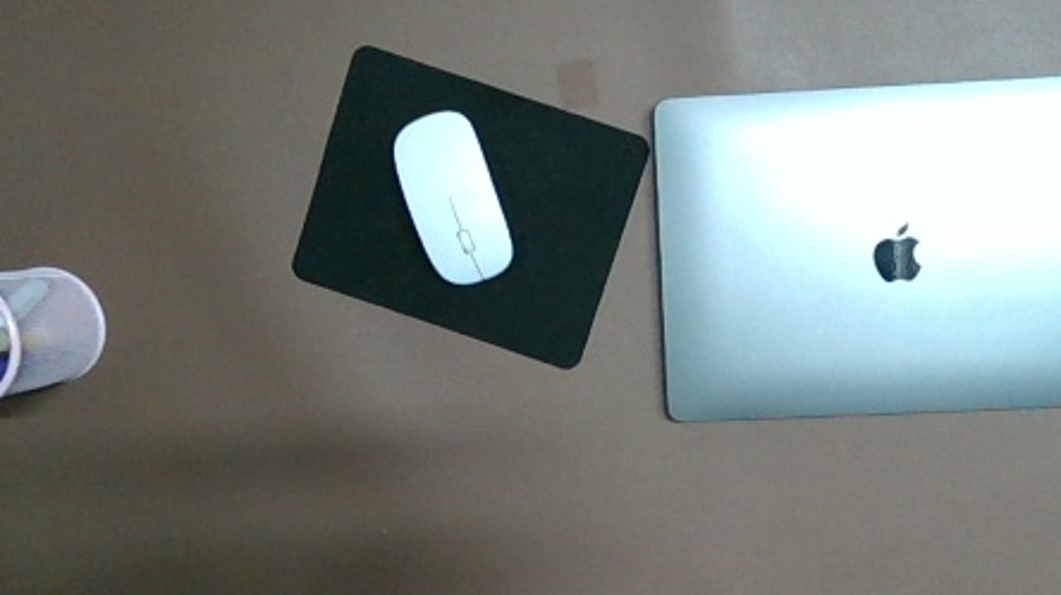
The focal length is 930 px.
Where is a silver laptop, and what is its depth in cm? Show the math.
Pixel: (878, 249)
Edges: (893, 89), (908, 411)
Size in the image = √((908 - 893)² + (411 - 89)²) = 322 px
True size ≈ 20.8 cm
Distance = focal length × true size / size in the image = 930 × 20.8 / 322 = 60.1 cm
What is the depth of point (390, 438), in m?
0.64
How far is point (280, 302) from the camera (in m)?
0.64
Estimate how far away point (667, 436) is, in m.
0.63
